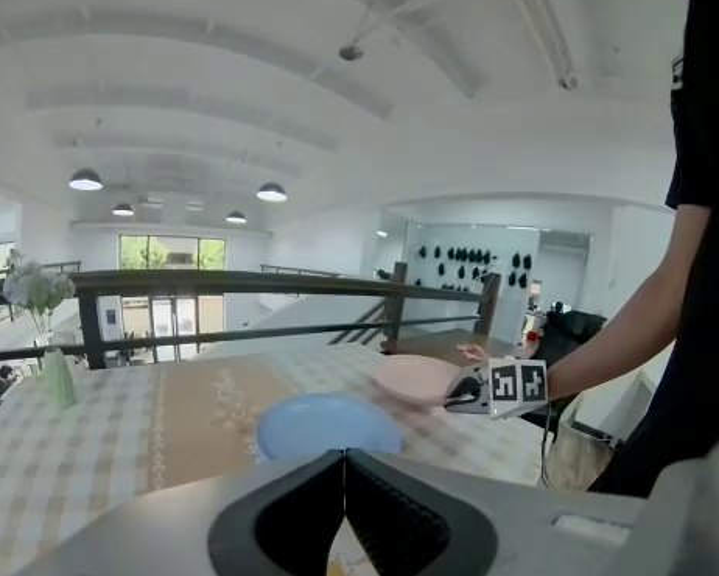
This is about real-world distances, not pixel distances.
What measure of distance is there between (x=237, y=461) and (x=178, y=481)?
0.321 ft

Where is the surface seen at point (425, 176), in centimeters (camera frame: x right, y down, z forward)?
(91.5, -156.3, 318.7)

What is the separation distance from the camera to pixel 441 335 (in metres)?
1.533

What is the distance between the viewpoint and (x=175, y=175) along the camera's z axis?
428.0cm

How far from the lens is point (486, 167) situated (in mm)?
2594

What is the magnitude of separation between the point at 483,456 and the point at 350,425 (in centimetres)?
27.8

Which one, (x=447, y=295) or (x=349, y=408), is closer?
(x=349, y=408)

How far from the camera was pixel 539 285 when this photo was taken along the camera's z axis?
3529 mm

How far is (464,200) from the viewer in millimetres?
2970

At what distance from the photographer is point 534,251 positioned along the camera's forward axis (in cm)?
344.7

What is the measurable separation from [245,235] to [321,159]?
284.1 centimetres

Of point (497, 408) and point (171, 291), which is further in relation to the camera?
point (171, 291)

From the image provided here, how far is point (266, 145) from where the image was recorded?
4013mm

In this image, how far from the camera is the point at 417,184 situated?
329.2 centimetres

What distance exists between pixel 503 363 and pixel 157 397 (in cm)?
68.9

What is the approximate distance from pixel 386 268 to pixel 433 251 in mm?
1089

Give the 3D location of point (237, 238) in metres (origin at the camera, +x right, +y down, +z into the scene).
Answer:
(-3.174, -1.375, 5.815)

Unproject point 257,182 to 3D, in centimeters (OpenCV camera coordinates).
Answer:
(-233.6, -254.1, 519.2)

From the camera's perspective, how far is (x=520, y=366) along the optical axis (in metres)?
0.289

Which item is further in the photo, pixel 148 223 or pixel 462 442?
pixel 148 223

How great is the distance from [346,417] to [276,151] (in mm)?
5053

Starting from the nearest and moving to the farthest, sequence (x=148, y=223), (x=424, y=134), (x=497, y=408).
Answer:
(x=497, y=408)
(x=424, y=134)
(x=148, y=223)

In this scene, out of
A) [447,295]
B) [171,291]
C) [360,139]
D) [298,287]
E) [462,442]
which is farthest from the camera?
[360,139]
